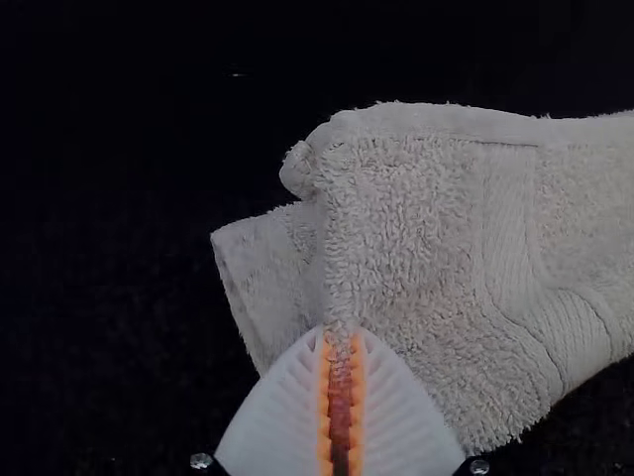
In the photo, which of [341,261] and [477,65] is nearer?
[341,261]

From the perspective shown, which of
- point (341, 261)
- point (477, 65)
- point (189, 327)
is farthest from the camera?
point (477, 65)

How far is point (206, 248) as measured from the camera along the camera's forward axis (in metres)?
0.167

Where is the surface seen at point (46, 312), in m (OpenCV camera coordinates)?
(-0.097, 0.021, 0.151)

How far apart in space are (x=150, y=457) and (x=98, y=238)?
0.243 ft

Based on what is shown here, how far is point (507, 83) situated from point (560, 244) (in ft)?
0.318

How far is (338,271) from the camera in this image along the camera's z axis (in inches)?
5.10

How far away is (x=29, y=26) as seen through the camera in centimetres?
21.2

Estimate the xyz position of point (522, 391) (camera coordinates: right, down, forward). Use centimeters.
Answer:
(4.7, 3.8, 13.3)

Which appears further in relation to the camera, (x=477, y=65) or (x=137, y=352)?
(x=477, y=65)

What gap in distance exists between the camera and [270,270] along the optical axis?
144 mm

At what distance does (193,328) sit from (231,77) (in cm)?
10.2

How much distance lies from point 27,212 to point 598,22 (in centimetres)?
29.8

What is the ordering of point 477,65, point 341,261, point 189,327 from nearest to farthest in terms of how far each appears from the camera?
point 341,261 → point 189,327 → point 477,65

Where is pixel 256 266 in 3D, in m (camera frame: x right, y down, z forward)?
(-0.024, 0.005, 0.145)

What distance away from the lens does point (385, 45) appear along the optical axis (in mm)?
218

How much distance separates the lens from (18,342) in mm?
144

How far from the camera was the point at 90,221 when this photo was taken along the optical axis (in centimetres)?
16.7

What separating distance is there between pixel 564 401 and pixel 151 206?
14.8 centimetres

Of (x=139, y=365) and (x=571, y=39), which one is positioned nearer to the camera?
(x=139, y=365)

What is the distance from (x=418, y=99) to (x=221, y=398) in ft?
0.434

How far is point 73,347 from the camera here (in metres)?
0.147

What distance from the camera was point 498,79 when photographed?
21.7 centimetres
